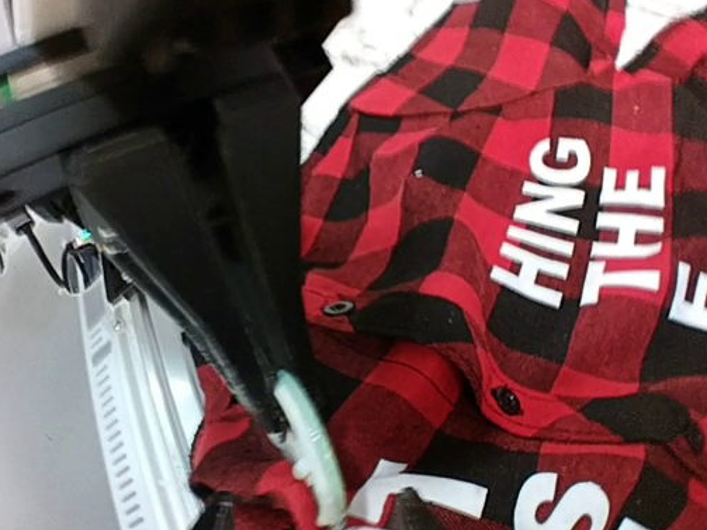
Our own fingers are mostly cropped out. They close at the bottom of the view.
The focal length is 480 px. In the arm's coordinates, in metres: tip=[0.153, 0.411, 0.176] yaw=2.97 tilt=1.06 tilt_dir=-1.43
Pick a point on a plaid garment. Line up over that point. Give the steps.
Plaid garment: at (529, 210)
Going straight down, the gripper lands at: (336, 512)
Offset right in the picture ≈ 0.063 m
Offset up in the picture ≈ 0.142 m
Picture right, in the arm's axes = (cos(yaw), sin(yaw)) = (cos(2.97), sin(2.97)) = (-0.985, 0.171)
Picture up, in the arm's axes = (-sin(yaw), cos(yaw)) = (-0.171, -0.985)
Move = offset right * picture right + offset up * picture up = 0.063 * (-0.985, 0.171) + 0.142 * (-0.171, -0.985) = (-0.086, -0.129) m
New position = tip + move = (0.153, 0.411) + (-0.086, -0.129) = (0.067, 0.282) m
Distance to move = sqrt((-0.086)^2 + (-0.129)^2) = 0.155 m
Lined up before the move (within 0.02 m)? 0.155 >= 0.02, so no
